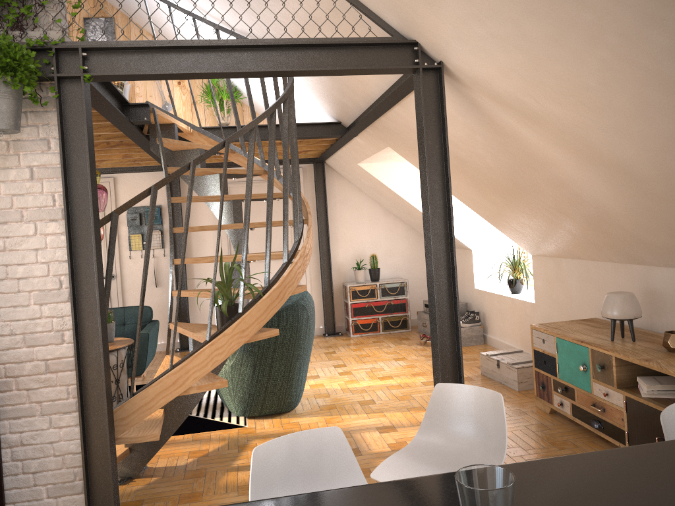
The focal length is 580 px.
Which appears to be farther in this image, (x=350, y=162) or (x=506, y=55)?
(x=350, y=162)

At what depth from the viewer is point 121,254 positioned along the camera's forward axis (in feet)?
24.9

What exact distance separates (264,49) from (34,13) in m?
1.15

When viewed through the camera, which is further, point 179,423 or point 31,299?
point 179,423

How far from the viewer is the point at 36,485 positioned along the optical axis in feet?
9.83

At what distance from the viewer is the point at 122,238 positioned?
299 inches

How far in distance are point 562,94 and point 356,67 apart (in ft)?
3.51

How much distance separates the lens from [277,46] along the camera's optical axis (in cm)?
314

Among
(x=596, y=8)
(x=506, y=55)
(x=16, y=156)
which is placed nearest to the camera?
(x=596, y=8)

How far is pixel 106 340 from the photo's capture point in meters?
3.05

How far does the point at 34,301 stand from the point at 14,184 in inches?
23.8

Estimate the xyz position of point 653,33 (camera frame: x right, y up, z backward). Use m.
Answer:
(1.13, 0.69, -2.08)

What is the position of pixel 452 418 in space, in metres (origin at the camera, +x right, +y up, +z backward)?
(0.45, -0.74, -2.27)

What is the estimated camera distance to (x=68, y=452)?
9.92ft

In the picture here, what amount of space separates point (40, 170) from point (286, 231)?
151cm

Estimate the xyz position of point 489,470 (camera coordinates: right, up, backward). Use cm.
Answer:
(28, -44, -107)

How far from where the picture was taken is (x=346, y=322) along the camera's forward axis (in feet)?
26.3

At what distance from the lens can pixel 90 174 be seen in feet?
9.71

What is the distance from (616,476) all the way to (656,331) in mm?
3112

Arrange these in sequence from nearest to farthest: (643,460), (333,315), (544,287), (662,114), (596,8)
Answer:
(643,460), (596,8), (662,114), (544,287), (333,315)

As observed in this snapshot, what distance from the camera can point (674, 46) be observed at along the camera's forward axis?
207 cm

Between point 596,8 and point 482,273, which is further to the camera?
point 482,273

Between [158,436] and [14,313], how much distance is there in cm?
101
